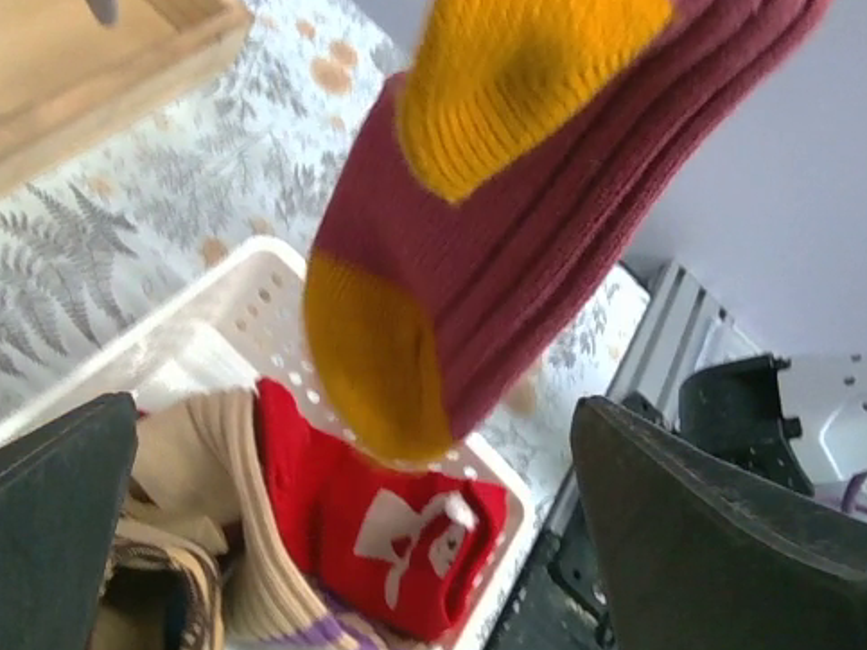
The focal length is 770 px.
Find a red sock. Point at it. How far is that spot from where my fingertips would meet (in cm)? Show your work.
Where the fingertips would meet: pixel (355, 409), depth ≈ 14.9 cm
Red sock: pixel (392, 532), depth ≈ 39.7 cm
Forward = object depth − fingertip depth = 39.7 − 14.9 = 24.8 cm
Right of the fingertips ≈ 1.5 cm
Down from the fingertips ≈ 9.5 cm
Straight-line distance = √(forward² + right² + down²) = √(24.8² + 1.5² + 9.5²) = 26.6 cm
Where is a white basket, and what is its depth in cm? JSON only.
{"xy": [221, 338], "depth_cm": 46.1}
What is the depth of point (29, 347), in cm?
40.2
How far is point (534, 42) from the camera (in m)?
0.10
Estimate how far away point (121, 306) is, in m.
0.44
